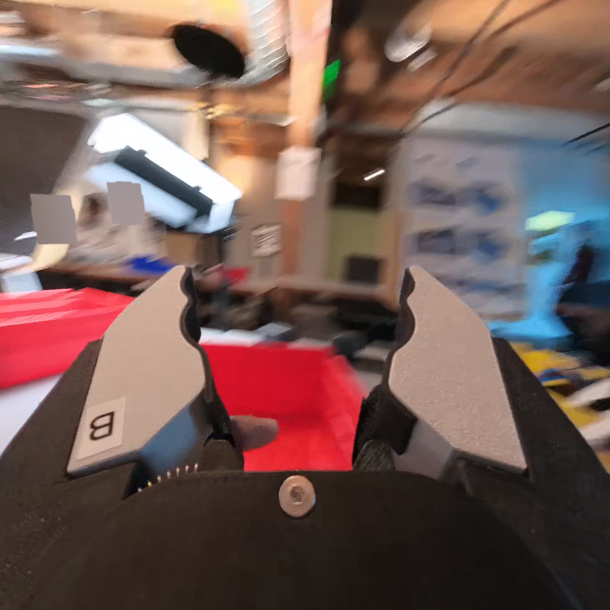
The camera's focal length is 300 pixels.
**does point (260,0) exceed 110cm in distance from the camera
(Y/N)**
Y

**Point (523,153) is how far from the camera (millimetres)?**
4505mm

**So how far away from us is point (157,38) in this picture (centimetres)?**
298.3cm

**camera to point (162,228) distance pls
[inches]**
76.7in

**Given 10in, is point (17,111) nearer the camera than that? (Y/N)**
N

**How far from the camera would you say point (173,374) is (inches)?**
3.0in

